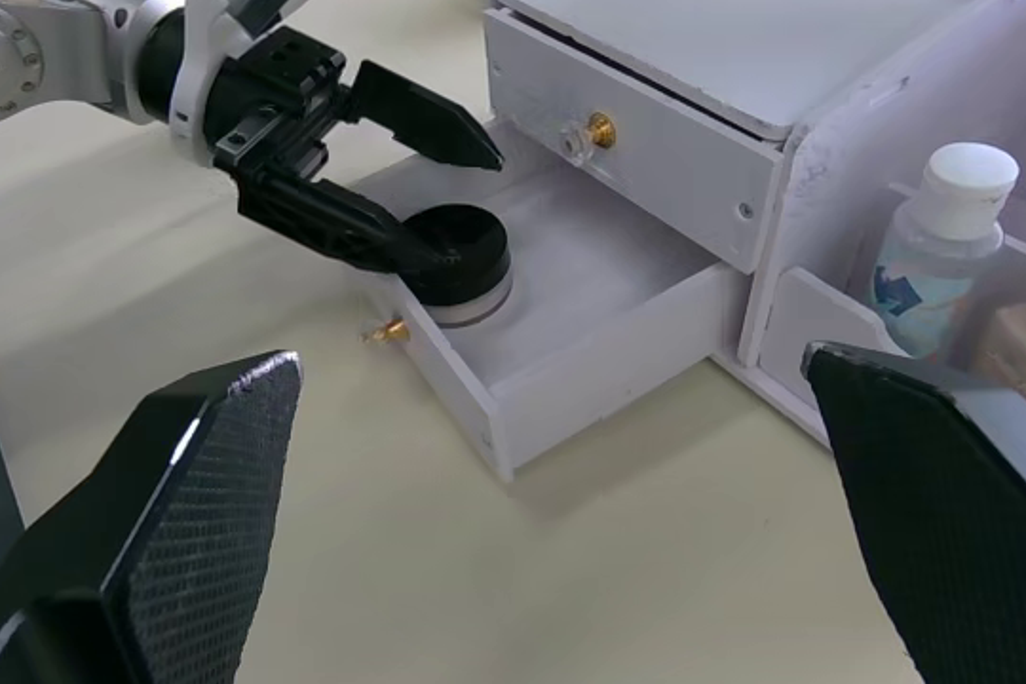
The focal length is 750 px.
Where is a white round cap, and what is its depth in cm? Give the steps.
Pixel: (968, 185)
Edge pixels: (940, 236), (986, 145)
Apparent size = sqrt((986 - 940)^2 + (236 - 145)^2) = 102 px
True size ≈ 3.0 cm
Distance from the camera = focal length * true size / apparent size = 750 * 3.0 / 102 = 22.1 cm
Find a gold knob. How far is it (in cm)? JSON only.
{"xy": [390, 333], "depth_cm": 30.3}
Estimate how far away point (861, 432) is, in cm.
8.8
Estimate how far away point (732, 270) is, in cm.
26.9
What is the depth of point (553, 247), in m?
0.359
